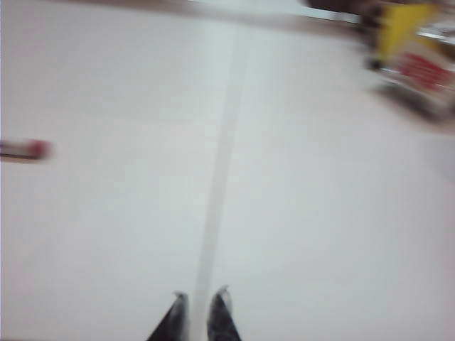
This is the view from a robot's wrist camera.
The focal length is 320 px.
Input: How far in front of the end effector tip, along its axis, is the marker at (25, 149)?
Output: roughly 17.9cm
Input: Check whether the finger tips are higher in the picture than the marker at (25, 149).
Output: no
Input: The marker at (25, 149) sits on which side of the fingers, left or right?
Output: left
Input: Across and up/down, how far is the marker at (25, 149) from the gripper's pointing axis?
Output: left by 17.0cm, down by 4.8cm
